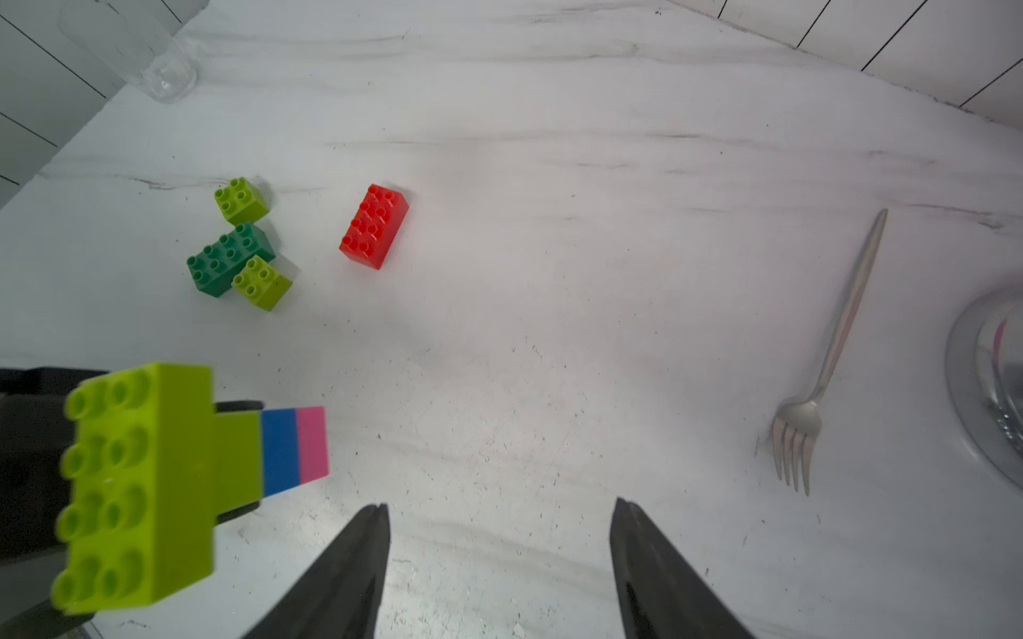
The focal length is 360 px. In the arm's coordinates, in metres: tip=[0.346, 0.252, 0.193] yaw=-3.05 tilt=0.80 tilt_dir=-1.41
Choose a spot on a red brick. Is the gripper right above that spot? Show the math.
Red brick: at (375, 226)
Where the gripper would land: (517, 480)
Offset right in the image ~ -0.117 m
Offset up in the image ~ 0.187 m
Image right, in the arm's axes = (cos(yaw), sin(yaw)) = (cos(-3.05), sin(-3.05)) = (-0.996, -0.091)
Image up, in the arm's axes = (-sin(yaw), cos(yaw)) = (0.091, -0.996)
Move = offset right * image right + offset up * image up = -0.117 * (-0.996, -0.091) + 0.187 * (0.091, -0.996) = (0.134, -0.176) m
Goal = tip + move = (0.346, 0.252) + (0.134, -0.176) = (0.480, 0.076) m
Distance to move = sqrt(0.134**2 + (-0.176)**2) = 0.221 m
Lined up (within 0.02 m)? 0.221 >= 0.02, so no
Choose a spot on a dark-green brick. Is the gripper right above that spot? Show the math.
Dark-green brick: at (226, 257)
Where the gripper would land: (517, 480)
Offset right in the image ~ -0.251 m
Offset up in the image ~ 0.167 m
Image right, in the arm's axes = (cos(yaw), sin(yaw)) = (cos(-3.05), sin(-3.05)) = (-0.996, -0.091)
Image up, in the arm's axes = (-sin(yaw), cos(yaw)) = (0.091, -0.996)
Move = offset right * image right + offset up * image up = -0.251 * (-0.996, -0.091) + 0.167 * (0.091, -0.996) = (0.265, -0.143) m
Goal = tip + move = (0.346, 0.252) + (0.265, -0.143) = (0.611, 0.109) m
Distance to move = sqrt(0.265**2 + (-0.143)**2) = 0.301 m
Lined up (within 0.02 m)? 0.301 >= 0.02, so no
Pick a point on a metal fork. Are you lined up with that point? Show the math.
Metal fork: at (841, 343)
Where the gripper would land: (517, 480)
Offset right in the image ~ 0.239 m
Offset up in the image ~ 0.090 m
Image right, in the arm's axes = (cos(yaw), sin(yaw)) = (cos(-3.05), sin(-3.05)) = (-0.996, -0.091)
Image up, in the arm's axes = (-sin(yaw), cos(yaw)) = (0.091, -0.996)
Move = offset right * image right + offset up * image up = 0.239 * (-0.996, -0.091) + 0.090 * (0.091, -0.996) = (-0.230, -0.111) m
Goal = tip + move = (0.346, 0.252) + (-0.230, -0.111) = (0.116, 0.141) m
Distance to move = sqrt((-0.230)**2 + (-0.111)**2) = 0.255 m
Lined up (within 0.02 m)? 0.255 >= 0.02, so no
